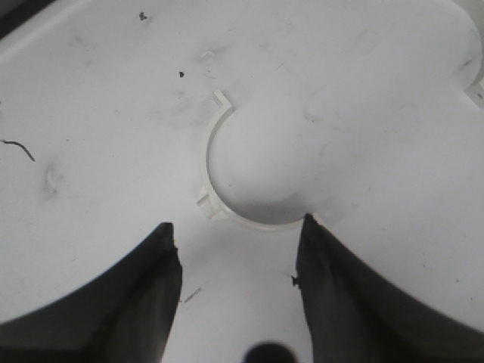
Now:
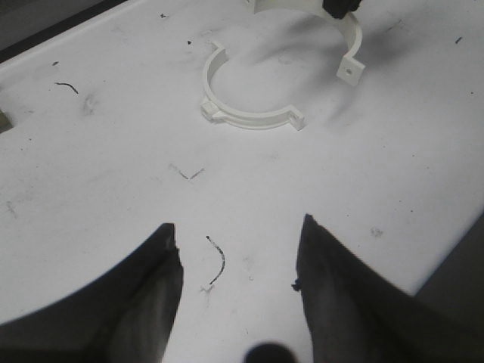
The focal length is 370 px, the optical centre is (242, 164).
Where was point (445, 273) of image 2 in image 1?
out of view
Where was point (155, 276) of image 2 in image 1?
on the gripper
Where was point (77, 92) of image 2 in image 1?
[33, 159]
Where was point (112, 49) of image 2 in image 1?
[73, 81]
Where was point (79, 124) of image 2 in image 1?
[42, 213]
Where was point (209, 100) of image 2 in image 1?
[209, 197]
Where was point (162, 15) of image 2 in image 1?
[141, 15]
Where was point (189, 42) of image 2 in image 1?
[181, 74]
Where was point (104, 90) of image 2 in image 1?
[69, 156]
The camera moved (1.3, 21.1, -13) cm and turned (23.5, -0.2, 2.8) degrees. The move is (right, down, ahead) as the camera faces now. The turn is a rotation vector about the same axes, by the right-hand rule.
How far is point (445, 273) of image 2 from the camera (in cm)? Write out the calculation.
Match in image 1: out of view, so can't triangulate
Depth ~ 31.0 cm
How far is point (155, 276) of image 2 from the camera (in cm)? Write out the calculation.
Match in image 1: it moves with the camera, so can't triangulate
Depth ~ 9.0 cm
